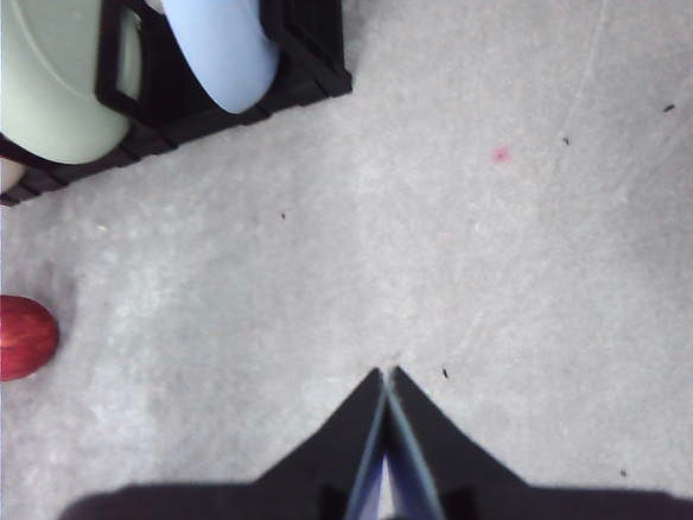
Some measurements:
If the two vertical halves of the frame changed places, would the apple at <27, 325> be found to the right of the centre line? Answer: Yes
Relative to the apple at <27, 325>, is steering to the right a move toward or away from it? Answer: Away from
